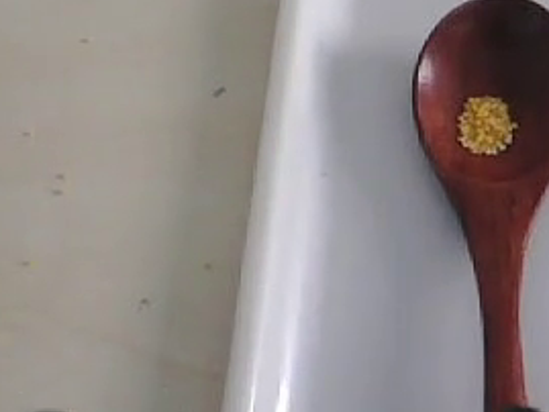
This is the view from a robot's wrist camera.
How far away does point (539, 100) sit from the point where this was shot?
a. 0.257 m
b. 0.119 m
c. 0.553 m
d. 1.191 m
a.

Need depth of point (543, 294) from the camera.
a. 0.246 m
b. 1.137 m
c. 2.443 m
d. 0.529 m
a.

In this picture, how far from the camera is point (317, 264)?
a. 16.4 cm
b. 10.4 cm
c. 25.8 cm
c.

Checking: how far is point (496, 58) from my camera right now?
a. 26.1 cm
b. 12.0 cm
a.

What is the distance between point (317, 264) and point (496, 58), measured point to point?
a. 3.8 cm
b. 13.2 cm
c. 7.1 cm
c.

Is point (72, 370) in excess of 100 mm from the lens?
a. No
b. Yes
b.

